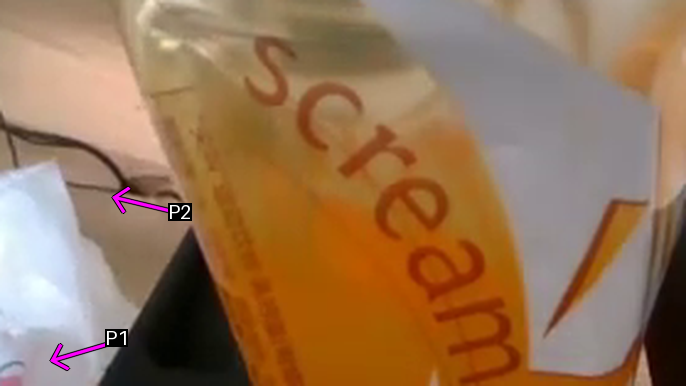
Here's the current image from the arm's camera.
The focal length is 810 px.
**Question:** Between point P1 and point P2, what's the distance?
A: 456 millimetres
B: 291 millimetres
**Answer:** B

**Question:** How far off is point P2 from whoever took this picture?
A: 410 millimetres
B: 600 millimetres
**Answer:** B

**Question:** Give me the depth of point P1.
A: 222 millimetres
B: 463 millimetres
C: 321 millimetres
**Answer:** C

